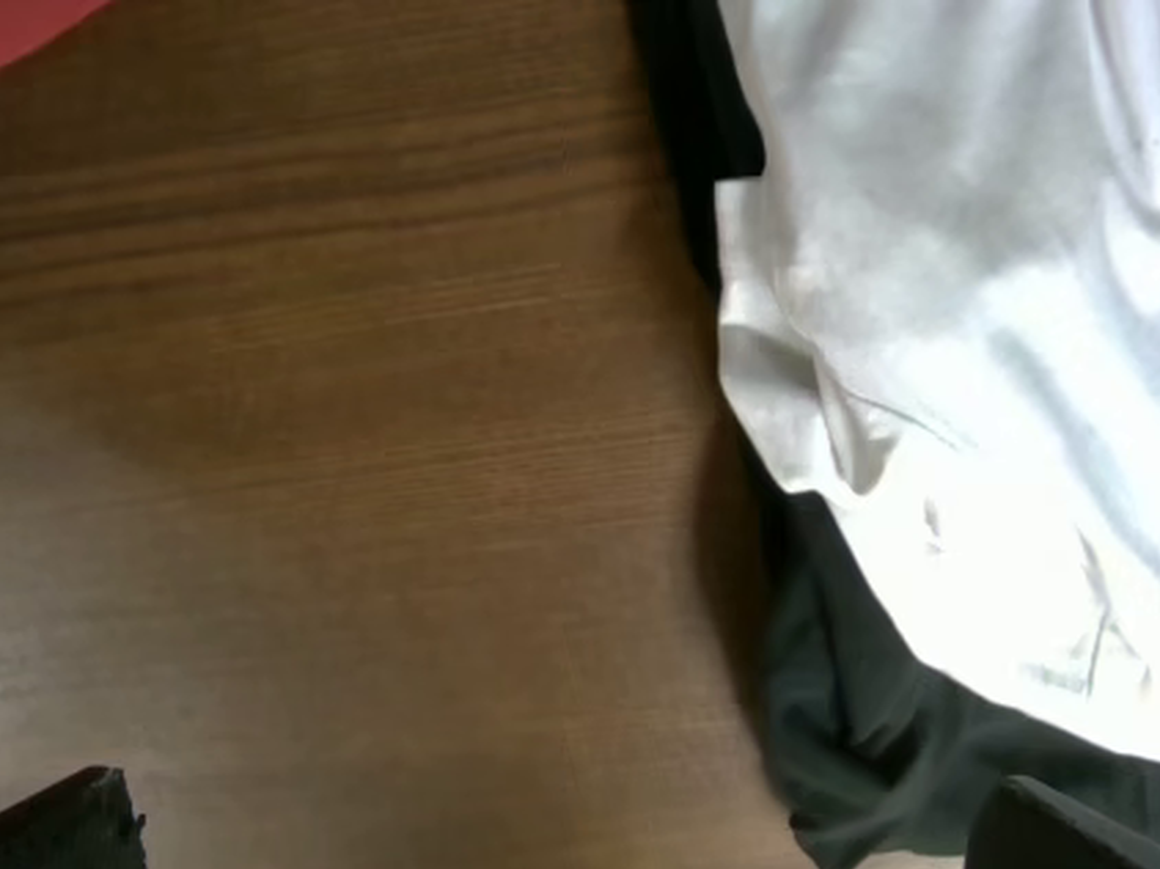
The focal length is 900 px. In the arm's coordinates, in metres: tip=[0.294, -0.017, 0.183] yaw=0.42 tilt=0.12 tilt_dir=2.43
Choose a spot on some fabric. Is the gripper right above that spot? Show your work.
Fabric: at (1084, 229)
Where the gripper would land: (588, 411)
Offset right in the picture ~ 0.109 m
Offset up in the picture ~ 0.058 m
Picture right, in the arm's axes = (cos(yaw), sin(yaw)) = (cos(0.42), sin(0.42)) = (0.913, 0.408)
Picture up, in the arm's axes = (-sin(yaw), cos(yaw)) = (-0.408, 0.913)
Move = offset right * picture right + offset up * picture up = 0.109 * (0.913, 0.408) + 0.058 * (-0.408, 0.913) = (0.076, 0.097) m
Target = tip + move = (0.294, -0.017) + (0.076, 0.097) = (0.370, 0.080) m
Distance to move = sqrt(0.076**2 + 0.097**2) = 0.123 m
Lined up (within 0.02 m)? 0.123 >= 0.02, so no
